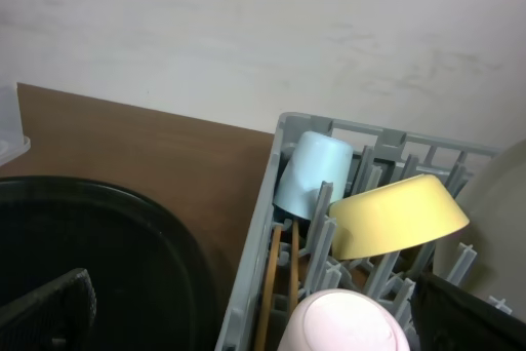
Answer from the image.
How big is the sideways gap from the hand to the round black tray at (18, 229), and which way (cm)? A rough figure will do. Spell it out. Left by twenty-three centimetres
How big is the sideways gap from the hand to the cup at (319, 164), and which way (cm)? A rough figure will do. Spell it out. Right by seven centimetres
50 centimetres forward along the gripper axis — would that still leave it short of the cup at (319, 164)? Write 1 for yes and 0 for no. 0
how far forward along the tool axis is the round black tray relative to the finger tips
Give it in cm. A rough figure will do. Spell it out. Twenty centimetres
